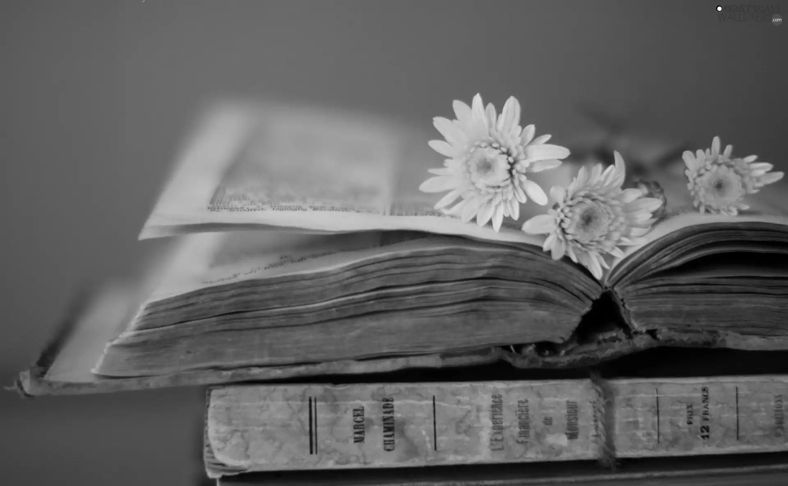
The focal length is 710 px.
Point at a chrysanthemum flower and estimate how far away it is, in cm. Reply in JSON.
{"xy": [489, 162], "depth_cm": 17.8}
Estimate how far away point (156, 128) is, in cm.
23.5
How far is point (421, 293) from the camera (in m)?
0.17
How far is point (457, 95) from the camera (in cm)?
24.6
